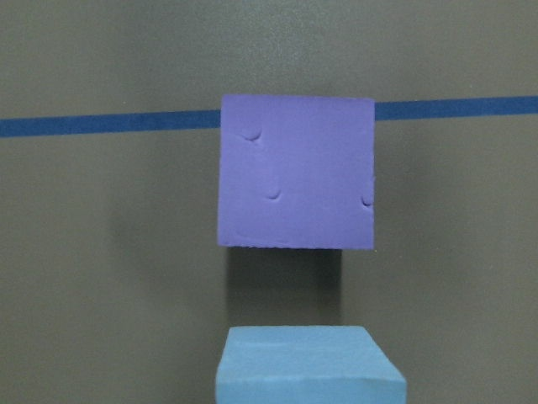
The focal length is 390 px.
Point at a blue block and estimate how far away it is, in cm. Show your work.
Pixel: (311, 364)
Opposite edges: (219, 364), (392, 364)
Size in the image = 392 - 219 = 173 px
Actual size ≈ 5.9 cm
Distance = focal length × actual size / size in the image = 390 × 5.9 / 173 = 13.3 cm
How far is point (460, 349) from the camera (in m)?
0.208
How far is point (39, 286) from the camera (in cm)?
20.7
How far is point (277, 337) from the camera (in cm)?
15.5
